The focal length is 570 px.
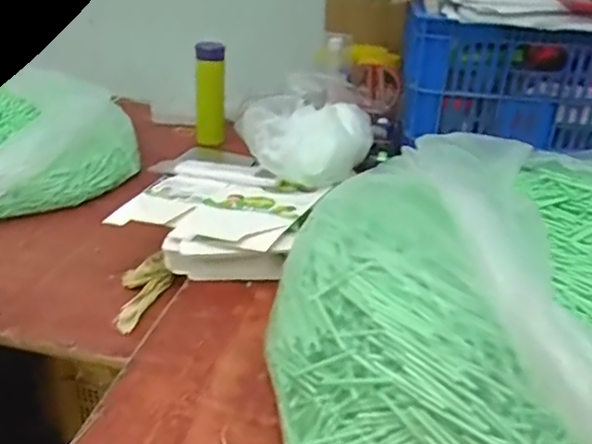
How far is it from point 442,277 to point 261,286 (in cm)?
28.5

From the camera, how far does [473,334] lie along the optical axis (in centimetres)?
39.8

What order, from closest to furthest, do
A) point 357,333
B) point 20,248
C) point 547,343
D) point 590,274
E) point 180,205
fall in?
point 547,343 → point 357,333 → point 590,274 → point 180,205 → point 20,248

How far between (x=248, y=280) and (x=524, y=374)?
0.38 meters

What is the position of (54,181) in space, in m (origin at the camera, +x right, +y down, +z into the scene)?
(-0.387, -0.064, 0.909)

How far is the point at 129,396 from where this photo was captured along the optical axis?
50.4 cm

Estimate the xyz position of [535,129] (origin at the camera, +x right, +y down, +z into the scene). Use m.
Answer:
(0.358, -0.139, 0.850)

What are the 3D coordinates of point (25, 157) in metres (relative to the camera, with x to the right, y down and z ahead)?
(-0.421, -0.100, 0.884)

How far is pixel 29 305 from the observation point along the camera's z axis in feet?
2.32

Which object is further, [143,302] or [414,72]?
[414,72]

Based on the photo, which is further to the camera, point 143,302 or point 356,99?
point 356,99

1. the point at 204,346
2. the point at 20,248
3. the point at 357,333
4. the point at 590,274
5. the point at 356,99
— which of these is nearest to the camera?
the point at 357,333

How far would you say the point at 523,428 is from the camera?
1.171 feet

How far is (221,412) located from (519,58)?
639 millimetres

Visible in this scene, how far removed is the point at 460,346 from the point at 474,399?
3.9 centimetres

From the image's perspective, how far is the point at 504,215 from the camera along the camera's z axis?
0.43m

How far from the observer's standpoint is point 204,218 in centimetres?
71.3

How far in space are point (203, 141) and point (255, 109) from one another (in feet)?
1.56

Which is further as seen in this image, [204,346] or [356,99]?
[356,99]

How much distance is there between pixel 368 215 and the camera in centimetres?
51.8

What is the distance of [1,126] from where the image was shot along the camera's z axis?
102.0 centimetres

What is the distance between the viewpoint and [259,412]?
50.1 centimetres
